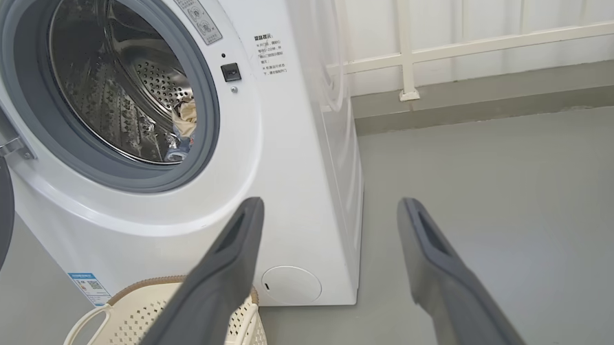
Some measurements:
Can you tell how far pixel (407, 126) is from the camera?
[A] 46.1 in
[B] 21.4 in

A

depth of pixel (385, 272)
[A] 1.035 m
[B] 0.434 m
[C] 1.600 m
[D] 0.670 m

D

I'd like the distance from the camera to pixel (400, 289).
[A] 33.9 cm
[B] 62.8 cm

B

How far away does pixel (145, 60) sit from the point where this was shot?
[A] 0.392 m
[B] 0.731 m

B

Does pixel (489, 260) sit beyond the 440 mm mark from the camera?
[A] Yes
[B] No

A

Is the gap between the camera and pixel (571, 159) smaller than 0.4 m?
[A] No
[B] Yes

A

